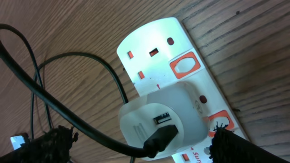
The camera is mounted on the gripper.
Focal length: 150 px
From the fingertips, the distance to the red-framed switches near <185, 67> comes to 6.4 cm.
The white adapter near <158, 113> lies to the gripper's right.
